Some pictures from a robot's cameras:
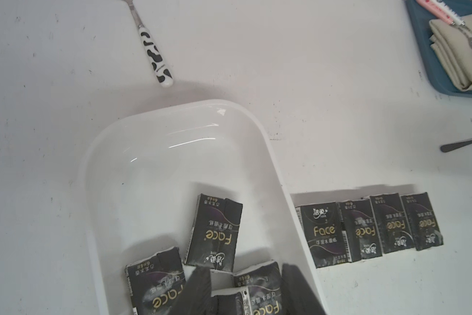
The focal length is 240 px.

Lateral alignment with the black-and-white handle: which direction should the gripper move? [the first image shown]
left

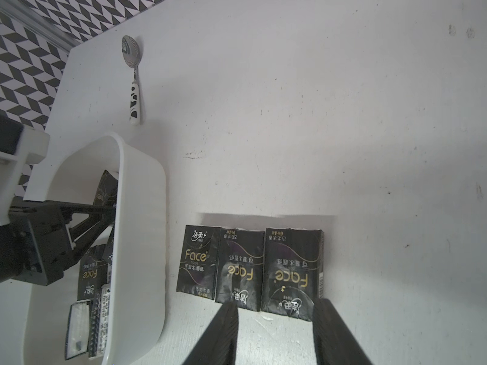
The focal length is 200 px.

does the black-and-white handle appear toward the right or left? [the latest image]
left

